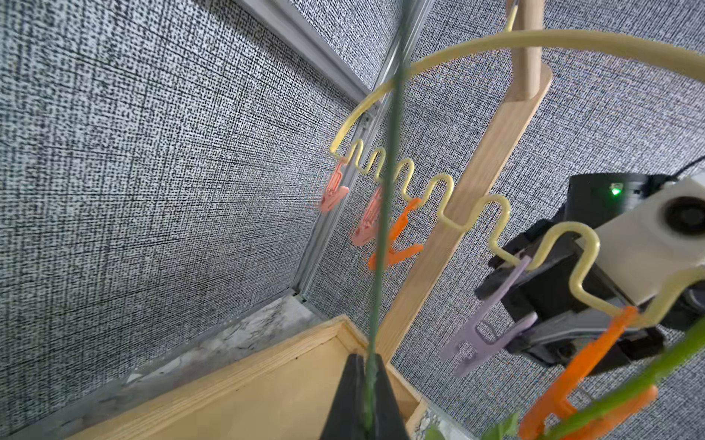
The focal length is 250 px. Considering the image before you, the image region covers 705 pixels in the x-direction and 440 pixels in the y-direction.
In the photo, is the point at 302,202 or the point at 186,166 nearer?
the point at 186,166

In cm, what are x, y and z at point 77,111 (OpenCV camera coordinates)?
(-22.0, -8.2, 20.8)

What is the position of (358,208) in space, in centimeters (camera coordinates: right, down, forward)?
(1.7, -2.6, 60.4)

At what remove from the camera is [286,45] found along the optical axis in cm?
33.2

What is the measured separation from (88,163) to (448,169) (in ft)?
1.762

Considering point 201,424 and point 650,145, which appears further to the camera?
point 650,145

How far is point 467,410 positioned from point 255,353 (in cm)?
47.7

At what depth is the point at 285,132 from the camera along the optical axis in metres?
0.398

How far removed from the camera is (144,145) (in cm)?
25.5

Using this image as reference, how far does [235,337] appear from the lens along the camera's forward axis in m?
0.447

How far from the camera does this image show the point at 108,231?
264mm

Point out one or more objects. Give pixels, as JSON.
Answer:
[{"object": "thin green stem", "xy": [384, 212]}]

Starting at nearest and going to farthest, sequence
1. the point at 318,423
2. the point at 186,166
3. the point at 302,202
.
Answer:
the point at 186,166 → the point at 318,423 → the point at 302,202

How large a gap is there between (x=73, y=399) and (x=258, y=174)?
1.098ft

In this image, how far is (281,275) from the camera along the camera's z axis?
59.3cm

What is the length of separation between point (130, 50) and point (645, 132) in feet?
2.266

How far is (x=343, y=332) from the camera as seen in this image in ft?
1.747

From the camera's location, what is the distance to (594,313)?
0.145 metres
